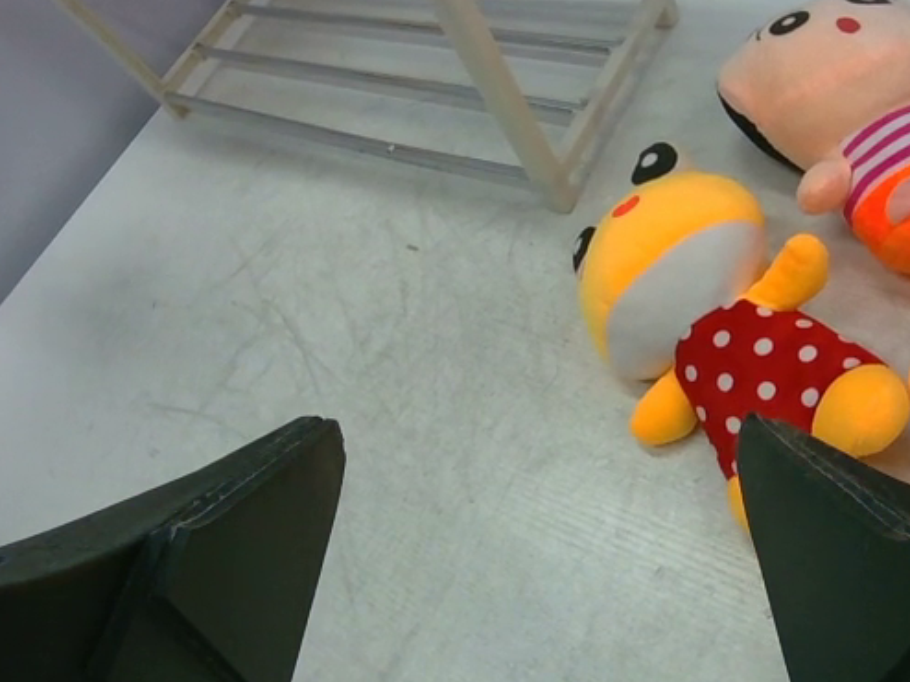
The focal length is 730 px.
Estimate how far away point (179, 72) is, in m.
0.69
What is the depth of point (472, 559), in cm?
39.1
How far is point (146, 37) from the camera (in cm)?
71.7
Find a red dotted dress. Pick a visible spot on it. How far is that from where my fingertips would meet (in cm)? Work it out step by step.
Where the fingertips would meet: pixel (525, 422), depth: about 14.9 cm
Red dotted dress: pixel (746, 360), depth: about 32.8 cm
Forward = object depth - fingertip depth = 32.8 - 14.9 = 17.9 cm
Right of the fingertips: about 9.7 cm
Down from the fingertips: about -0.5 cm
Straight-line distance = sqrt(forward^2 + right^2 + down^2) = sqrt(17.9^2 + 9.7^2 + (-0.5)^2) = 20.4 cm
